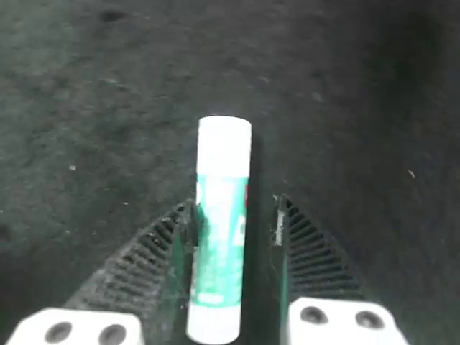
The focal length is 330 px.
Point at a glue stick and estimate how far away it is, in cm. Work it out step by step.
Position in the image: (222, 159)
Edges: (198, 229), (244, 231)
Size in pixels = √((244 - 198)² + (231 - 229)²) = 46 px
True size ≈ 1.9 cm
Distance from the camera = focal length · true size / size in pixels = 330 · 1.9 / 46 = 13.6 cm
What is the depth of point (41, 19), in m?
0.15
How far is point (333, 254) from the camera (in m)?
0.10
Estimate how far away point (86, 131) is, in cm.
14.4
